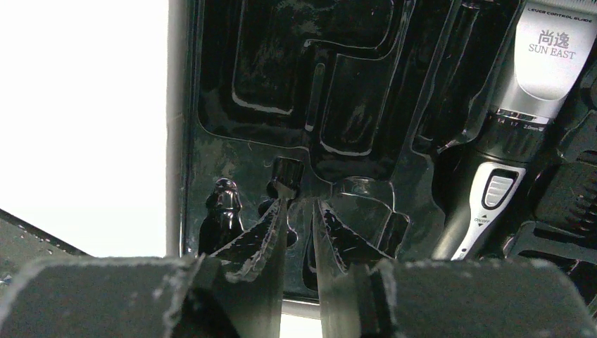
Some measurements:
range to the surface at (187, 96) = 5.5 inches
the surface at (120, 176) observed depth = 8.5 inches
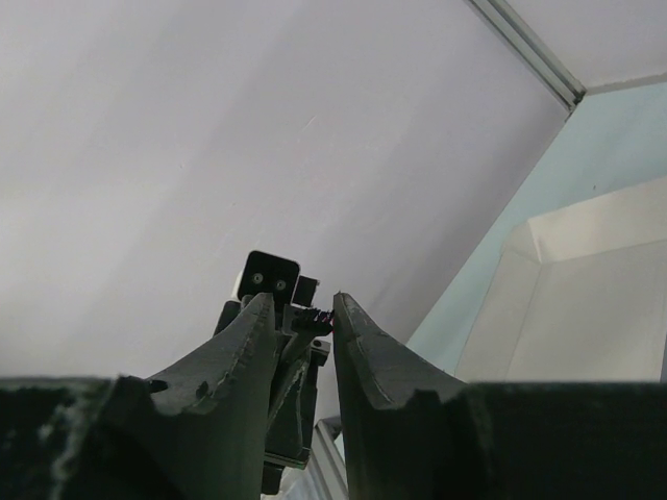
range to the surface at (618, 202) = 18.7 inches
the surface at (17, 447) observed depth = 1.2 inches
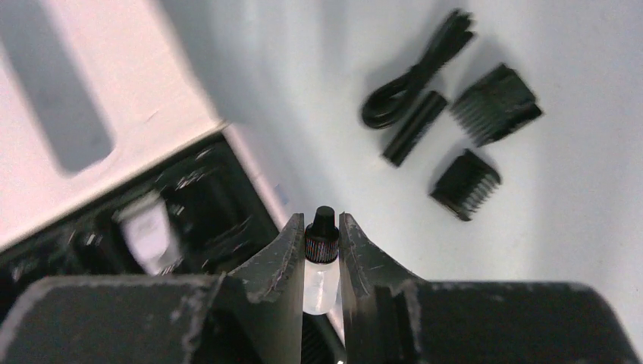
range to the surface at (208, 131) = 8.5 inches
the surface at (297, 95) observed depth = 10.6 inches
